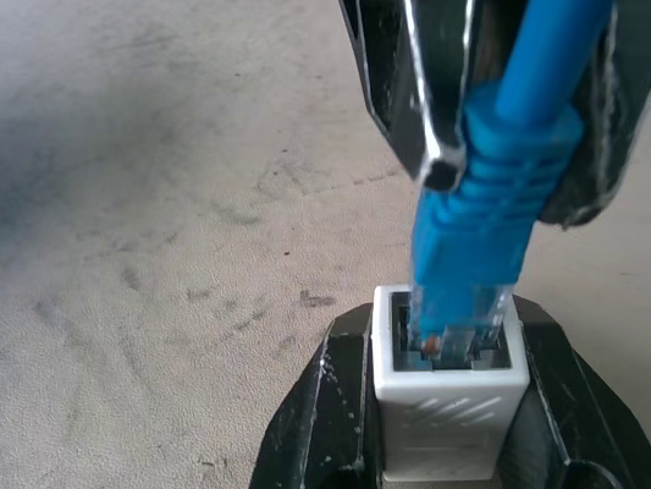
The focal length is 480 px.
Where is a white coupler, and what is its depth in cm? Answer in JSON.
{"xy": [450, 394], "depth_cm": 7.1}
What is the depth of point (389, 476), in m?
0.08
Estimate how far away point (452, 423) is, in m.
0.08
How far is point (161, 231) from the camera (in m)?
0.13
